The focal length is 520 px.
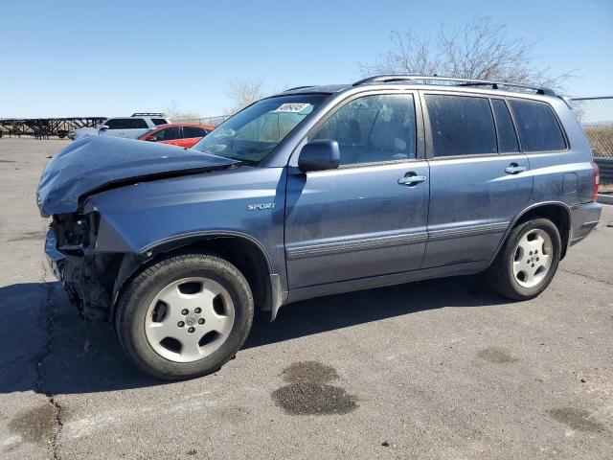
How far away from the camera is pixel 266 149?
11.9 ft

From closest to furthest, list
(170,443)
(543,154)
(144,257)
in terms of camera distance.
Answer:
(170,443)
(144,257)
(543,154)

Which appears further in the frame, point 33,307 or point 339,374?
point 33,307

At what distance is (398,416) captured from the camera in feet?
9.47

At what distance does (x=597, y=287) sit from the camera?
17.0ft

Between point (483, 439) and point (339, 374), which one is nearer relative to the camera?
point (483, 439)

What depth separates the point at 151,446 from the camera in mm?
2600

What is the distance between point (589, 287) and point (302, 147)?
11.6ft

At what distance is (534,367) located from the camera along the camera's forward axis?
3498mm

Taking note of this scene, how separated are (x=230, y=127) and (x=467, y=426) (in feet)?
9.79

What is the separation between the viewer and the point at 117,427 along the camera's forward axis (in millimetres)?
2756

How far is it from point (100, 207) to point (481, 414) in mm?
2474

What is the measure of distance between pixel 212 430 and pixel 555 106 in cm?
424

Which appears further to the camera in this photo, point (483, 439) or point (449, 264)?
point (449, 264)

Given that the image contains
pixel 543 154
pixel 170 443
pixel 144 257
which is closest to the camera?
pixel 170 443

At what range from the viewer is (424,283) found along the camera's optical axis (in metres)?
5.28

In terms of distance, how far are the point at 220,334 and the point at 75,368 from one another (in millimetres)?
994

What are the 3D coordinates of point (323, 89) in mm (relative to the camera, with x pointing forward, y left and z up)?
(4043, -132, 1101)

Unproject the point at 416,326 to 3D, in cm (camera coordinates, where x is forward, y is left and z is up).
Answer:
(418, -89, -78)

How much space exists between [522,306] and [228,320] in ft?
9.20

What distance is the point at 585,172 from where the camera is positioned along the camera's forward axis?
4840mm

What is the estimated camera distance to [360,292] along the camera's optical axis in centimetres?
498

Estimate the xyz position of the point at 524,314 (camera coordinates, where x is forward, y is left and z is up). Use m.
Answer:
(4.46, -1.89, -0.73)
